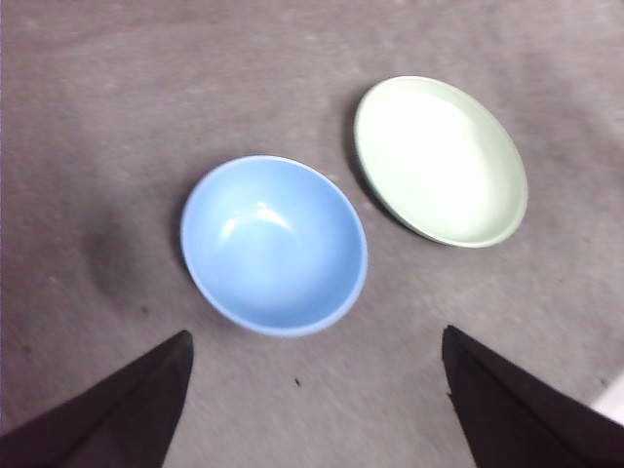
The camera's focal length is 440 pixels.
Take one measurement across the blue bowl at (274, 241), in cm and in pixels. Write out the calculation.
Real size ≈ 14.1 cm
Opposite edges: (205, 176), (343, 314)
Size in the image = √((343 - 205)² + (314 - 176)²) = 195 px
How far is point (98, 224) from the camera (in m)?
0.330
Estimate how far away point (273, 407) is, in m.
0.325
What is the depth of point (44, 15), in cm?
38.1
